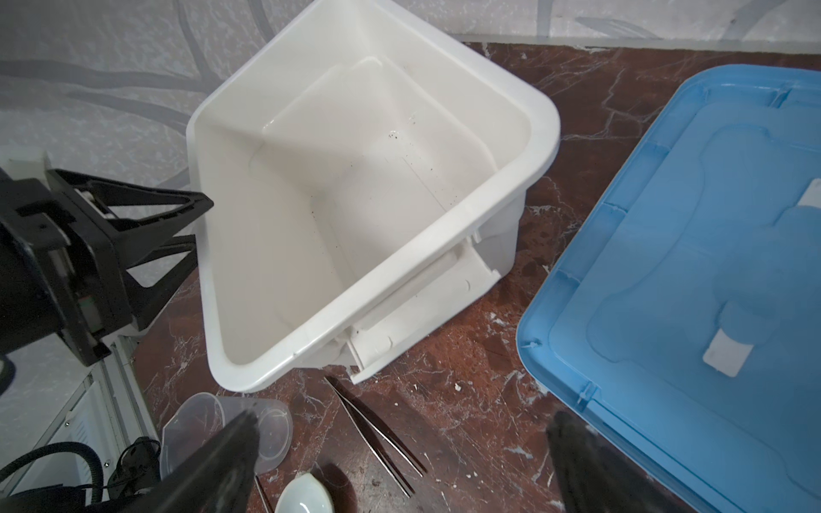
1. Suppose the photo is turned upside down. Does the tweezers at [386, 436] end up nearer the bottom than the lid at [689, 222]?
no
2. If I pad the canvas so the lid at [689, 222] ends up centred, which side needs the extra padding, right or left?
right
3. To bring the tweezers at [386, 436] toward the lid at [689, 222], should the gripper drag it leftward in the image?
no
